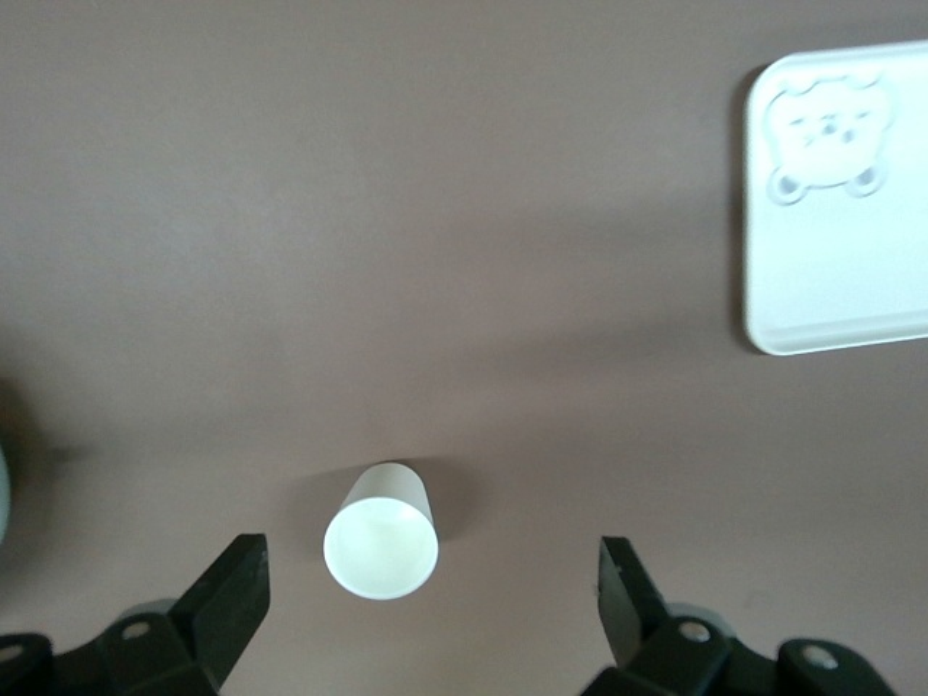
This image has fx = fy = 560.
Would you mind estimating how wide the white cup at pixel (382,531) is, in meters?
Somewhere near 0.076 meters.
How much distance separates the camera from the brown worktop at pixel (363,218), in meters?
Somewhere near 0.411 meters.
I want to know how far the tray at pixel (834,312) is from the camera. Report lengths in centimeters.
Approximately 44.9 centimeters.
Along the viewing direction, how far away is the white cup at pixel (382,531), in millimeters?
The depth is 387 millimeters.
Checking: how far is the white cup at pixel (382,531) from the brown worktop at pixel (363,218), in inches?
Just about 8.8 inches.
